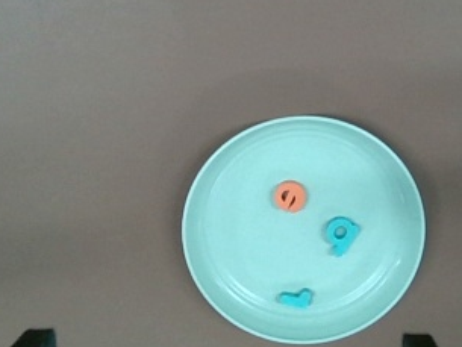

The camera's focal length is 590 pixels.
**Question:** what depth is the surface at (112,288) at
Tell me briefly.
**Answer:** Somewhere near 0.535 metres.

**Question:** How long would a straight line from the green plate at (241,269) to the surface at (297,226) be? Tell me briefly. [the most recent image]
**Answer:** Best guess: 0.062 metres.

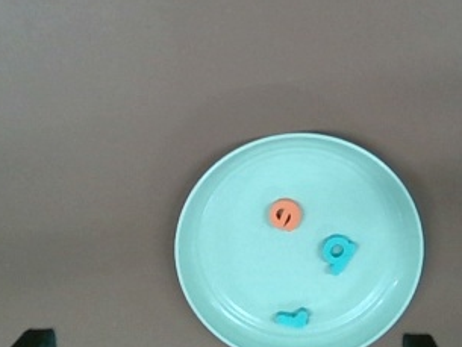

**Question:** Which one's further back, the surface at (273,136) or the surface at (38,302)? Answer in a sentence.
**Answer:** The surface at (38,302) is more distant.

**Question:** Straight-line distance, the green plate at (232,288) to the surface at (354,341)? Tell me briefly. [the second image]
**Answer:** 0.112 metres or so.

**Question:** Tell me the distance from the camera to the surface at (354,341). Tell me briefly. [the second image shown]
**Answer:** About 0.494 metres.

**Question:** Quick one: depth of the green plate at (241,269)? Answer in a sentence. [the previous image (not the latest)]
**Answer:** I'd say 0.515 metres.

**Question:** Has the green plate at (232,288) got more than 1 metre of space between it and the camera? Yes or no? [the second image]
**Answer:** No.

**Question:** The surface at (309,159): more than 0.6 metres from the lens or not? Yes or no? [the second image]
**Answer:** No.

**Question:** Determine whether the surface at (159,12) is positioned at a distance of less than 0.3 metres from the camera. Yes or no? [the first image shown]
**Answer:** No.

